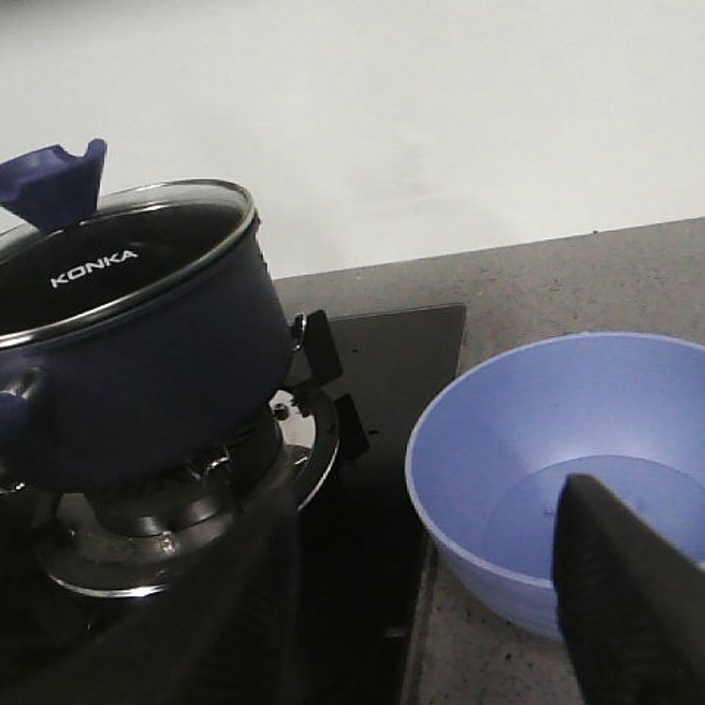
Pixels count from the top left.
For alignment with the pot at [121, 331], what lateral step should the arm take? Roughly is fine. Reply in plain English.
5 inches to the left, approximately.

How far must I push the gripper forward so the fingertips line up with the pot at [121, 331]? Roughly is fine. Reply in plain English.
About 7 inches.

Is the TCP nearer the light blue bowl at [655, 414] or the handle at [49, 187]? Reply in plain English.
The light blue bowl is the nearer one.

